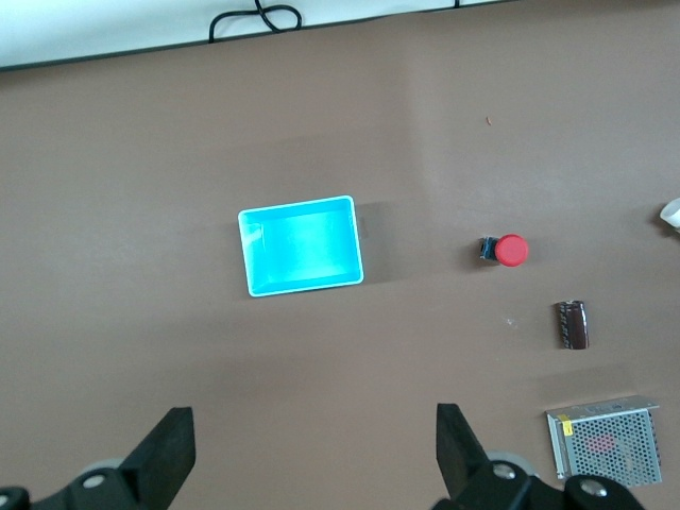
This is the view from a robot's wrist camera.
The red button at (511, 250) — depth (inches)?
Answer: 19.1 in
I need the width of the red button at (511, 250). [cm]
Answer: 3.8 cm
